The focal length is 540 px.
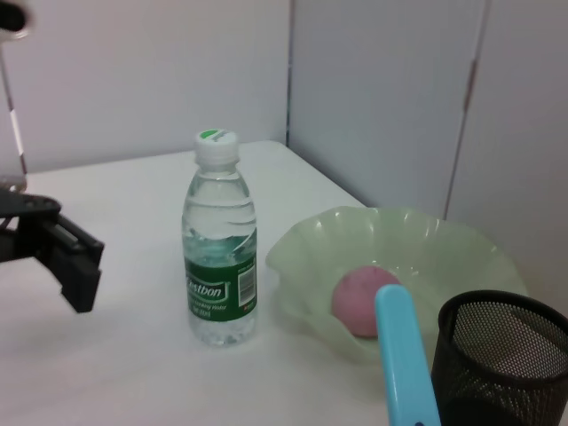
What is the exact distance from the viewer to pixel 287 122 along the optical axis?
90.1 centimetres

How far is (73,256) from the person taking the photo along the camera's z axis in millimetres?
350

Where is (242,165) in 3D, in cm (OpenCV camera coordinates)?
(-7.0, -7.3, 80.1)

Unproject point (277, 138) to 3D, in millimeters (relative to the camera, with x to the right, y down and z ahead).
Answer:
(-21, -129, 908)

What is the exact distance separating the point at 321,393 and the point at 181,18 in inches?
22.02

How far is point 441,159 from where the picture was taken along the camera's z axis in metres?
0.55

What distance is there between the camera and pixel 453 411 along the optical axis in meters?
0.33

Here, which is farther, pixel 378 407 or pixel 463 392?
pixel 378 407

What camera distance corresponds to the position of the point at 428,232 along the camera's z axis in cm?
54.6

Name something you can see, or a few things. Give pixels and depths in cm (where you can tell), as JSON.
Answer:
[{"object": "holder", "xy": [501, 354], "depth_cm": 36.2}, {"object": "bottle", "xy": [220, 244], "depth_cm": 40.8}, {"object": "scissors", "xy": [405, 354]}]

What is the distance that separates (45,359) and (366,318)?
26.1cm

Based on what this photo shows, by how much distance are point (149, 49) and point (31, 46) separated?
148 millimetres

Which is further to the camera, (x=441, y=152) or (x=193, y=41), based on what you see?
(x=193, y=41)

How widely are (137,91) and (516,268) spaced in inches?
22.01

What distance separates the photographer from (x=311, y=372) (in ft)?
1.41

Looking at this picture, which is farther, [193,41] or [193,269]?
[193,41]

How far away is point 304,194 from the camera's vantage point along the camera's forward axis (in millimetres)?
721

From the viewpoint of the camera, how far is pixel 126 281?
0.53 metres
